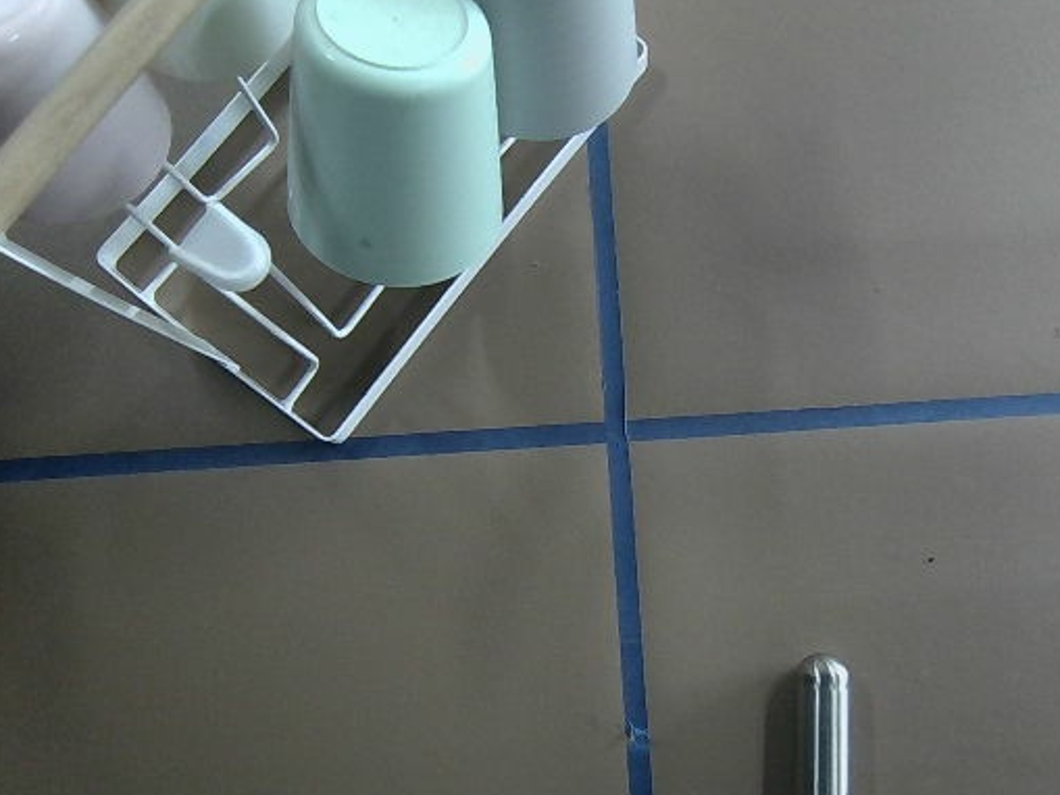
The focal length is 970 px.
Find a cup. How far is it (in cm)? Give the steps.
Pixel: (392, 107)
Edge pixels: (290, 123), (496, 123)
Size in the image = 496 − 290 = 206 px
Physical size ≈ 6.3 cm
Depth = focal length × physical size / size in the image = 970 × 6.3 / 206 = 29.7 cm
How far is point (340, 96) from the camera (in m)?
0.280
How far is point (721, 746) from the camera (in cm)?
42.0
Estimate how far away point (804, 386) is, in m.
0.435
